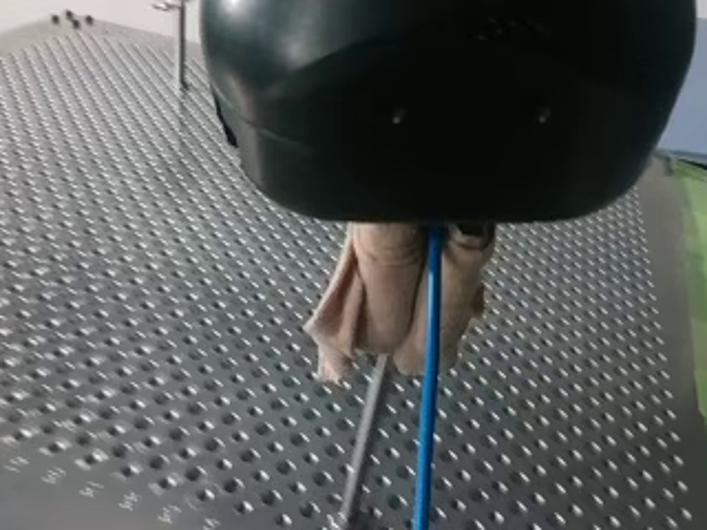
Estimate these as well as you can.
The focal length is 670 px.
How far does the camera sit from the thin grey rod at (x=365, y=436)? The depth is 0.287 metres.
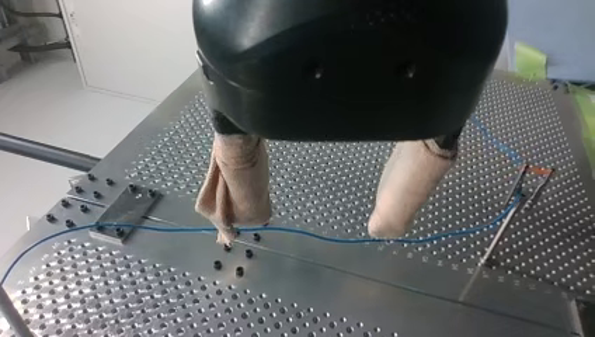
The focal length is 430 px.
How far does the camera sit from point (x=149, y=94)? The depth is 1.948 metres.
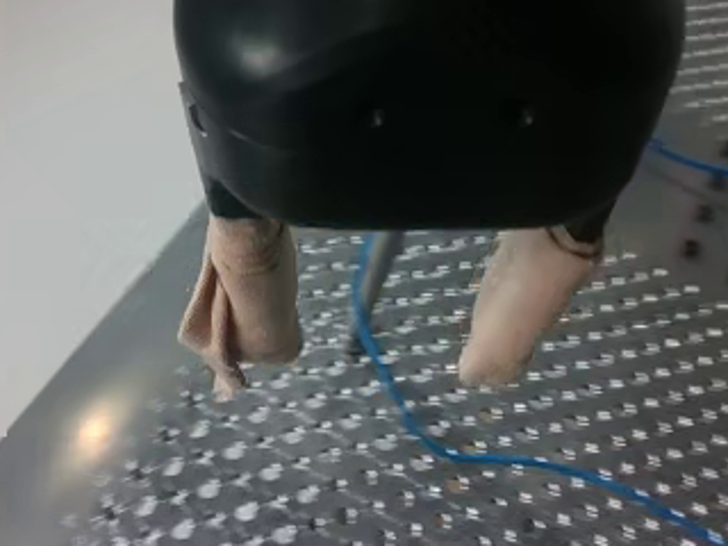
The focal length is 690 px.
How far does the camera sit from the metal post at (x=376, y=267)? The depth is 0.283 metres.
